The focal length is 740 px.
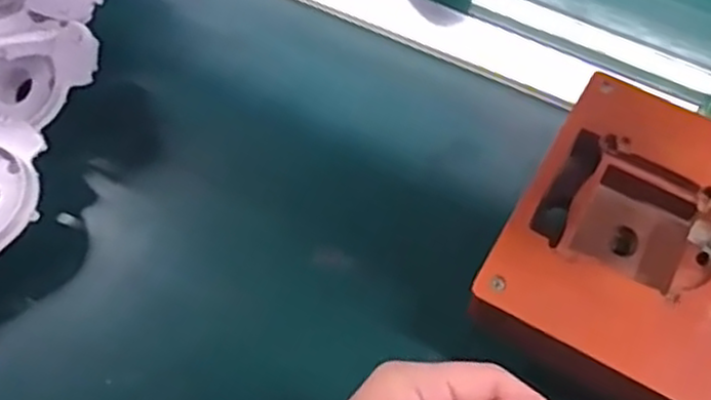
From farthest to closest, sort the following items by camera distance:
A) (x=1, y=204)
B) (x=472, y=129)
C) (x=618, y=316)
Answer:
(x=472, y=129), (x=1, y=204), (x=618, y=316)

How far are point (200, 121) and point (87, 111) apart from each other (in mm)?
71

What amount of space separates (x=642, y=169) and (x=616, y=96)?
0.140ft

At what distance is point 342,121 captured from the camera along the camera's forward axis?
48.7 centimetres

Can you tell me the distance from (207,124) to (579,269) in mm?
255

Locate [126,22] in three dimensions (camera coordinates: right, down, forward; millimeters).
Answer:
(-157, -125, 530)

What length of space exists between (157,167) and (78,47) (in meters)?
0.084

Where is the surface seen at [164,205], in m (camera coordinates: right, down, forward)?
(-0.112, 0.002, 0.462)

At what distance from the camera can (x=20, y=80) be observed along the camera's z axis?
47.9 centimetres

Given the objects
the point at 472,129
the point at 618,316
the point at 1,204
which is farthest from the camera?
the point at 472,129

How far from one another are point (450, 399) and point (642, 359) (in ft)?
0.377

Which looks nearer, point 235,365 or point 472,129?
point 235,365

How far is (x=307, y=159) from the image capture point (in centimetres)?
47.3

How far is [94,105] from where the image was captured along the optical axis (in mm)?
494

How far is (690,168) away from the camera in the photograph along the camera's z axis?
364 mm

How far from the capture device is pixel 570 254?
13.68 inches

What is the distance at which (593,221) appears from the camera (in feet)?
1.277

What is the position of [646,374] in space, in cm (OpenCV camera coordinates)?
(13.4, 8.0, 32.9)

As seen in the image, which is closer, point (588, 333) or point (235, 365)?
point (588, 333)

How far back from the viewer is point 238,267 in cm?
45.0

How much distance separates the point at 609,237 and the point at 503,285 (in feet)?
0.270

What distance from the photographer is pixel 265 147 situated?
473 mm

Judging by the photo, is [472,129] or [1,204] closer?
[1,204]
